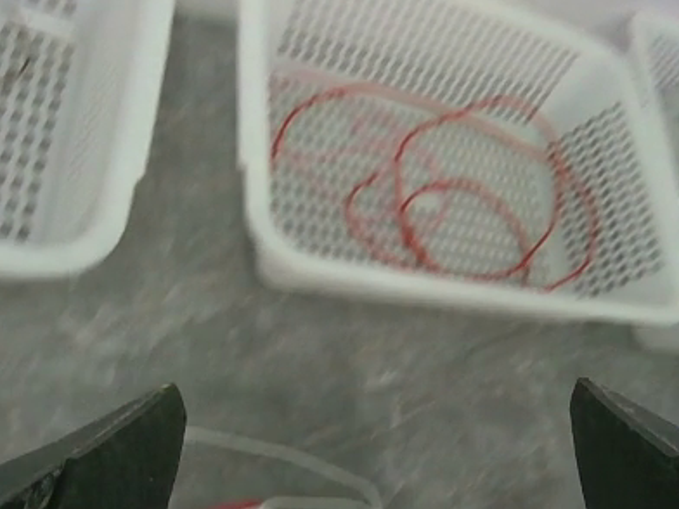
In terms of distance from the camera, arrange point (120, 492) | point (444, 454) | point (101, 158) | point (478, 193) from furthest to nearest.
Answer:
point (478, 193) → point (444, 454) → point (101, 158) → point (120, 492)

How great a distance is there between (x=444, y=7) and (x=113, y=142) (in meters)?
0.299

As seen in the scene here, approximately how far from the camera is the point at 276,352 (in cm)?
45.3

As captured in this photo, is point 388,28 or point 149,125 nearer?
point 149,125

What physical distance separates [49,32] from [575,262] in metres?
0.438

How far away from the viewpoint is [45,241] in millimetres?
410

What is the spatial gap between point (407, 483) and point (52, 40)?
38.1 cm

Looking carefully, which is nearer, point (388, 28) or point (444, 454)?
point (444, 454)

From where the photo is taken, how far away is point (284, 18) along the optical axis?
0.524 meters

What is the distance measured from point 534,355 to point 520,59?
25.2 centimetres

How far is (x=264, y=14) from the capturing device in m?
0.438

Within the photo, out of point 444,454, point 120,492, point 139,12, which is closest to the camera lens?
point 120,492

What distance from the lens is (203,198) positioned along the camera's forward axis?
18.98 inches

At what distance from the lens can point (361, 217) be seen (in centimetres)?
52.4

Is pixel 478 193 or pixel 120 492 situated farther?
pixel 478 193

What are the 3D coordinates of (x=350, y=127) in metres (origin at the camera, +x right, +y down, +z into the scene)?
(0.010, -0.101, 0.559)

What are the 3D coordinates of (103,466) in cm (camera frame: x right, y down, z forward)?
(-3.8, 3.4, 10.7)

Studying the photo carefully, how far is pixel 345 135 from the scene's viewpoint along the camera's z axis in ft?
1.817

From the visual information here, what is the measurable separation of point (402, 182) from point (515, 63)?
14.8 cm

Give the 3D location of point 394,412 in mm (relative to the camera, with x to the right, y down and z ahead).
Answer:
(38, 111, 468)

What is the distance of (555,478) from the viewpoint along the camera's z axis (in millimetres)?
498

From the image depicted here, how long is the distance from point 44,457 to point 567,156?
1.918 ft

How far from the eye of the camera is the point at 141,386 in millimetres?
407
